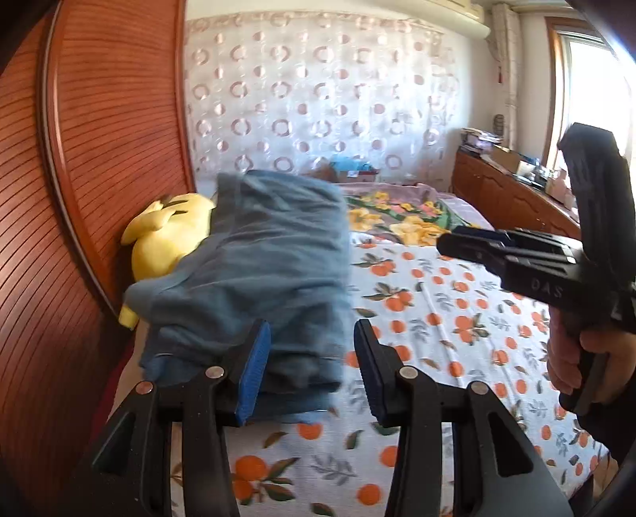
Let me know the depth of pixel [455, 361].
Roughly 20.9 cm from the viewpoint.
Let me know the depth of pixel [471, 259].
Roughly 14.5 cm from the viewpoint.
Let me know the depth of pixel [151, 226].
Roughly 47.6 cm from the viewpoint.
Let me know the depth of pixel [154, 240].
Roughly 47.6 cm from the viewpoint.
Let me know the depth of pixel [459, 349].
Roughly 22.0 cm from the viewpoint.
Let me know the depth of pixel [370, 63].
Roughly 136.0 cm from the viewpoint.
